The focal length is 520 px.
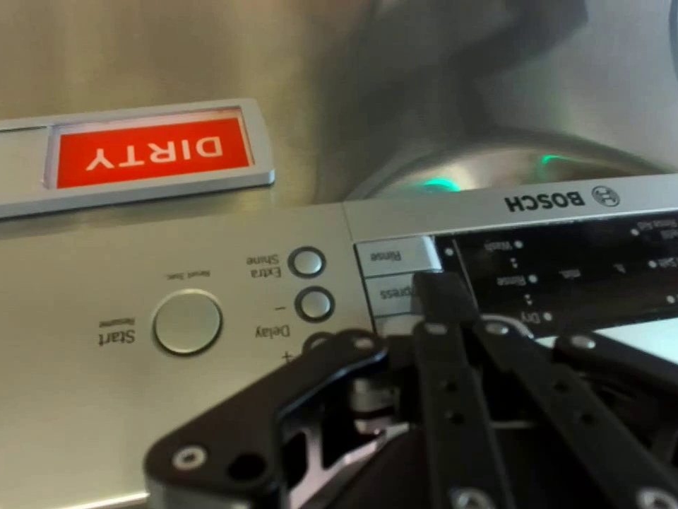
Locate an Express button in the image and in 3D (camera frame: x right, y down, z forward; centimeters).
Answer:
(388,294), at (1.7, 1.4, 17.5)

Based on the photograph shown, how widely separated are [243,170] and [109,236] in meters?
0.057

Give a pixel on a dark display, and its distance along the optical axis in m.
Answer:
(597, 264), 0.195 m

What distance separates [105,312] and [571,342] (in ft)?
0.437

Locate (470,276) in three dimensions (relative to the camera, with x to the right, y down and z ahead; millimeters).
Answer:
(47, 8, 184)

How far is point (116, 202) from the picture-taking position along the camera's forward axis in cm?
19.6

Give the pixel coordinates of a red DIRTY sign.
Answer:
(152,150)

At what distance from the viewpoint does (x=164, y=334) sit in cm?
15.9

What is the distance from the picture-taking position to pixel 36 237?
0.175 m

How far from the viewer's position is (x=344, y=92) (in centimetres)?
26.4

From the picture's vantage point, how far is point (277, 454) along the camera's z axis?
8.9 centimetres

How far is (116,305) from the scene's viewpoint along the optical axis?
6.44 inches

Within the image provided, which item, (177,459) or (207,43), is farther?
(207,43)

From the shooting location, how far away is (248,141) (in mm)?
219

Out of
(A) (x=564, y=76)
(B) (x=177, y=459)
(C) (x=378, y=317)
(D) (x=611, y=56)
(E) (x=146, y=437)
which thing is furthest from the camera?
(D) (x=611, y=56)

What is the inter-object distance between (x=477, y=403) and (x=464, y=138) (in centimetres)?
18.2

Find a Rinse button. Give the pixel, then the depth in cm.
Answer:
(399,256), 18.4 cm

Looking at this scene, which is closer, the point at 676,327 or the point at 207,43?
the point at 676,327

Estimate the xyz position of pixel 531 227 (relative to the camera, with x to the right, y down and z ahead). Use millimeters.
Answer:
(74, -10, 200)

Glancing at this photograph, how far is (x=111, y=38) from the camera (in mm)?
272

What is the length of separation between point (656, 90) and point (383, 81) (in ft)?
0.546

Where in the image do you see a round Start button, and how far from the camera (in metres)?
(187, 323), 0.162 metres
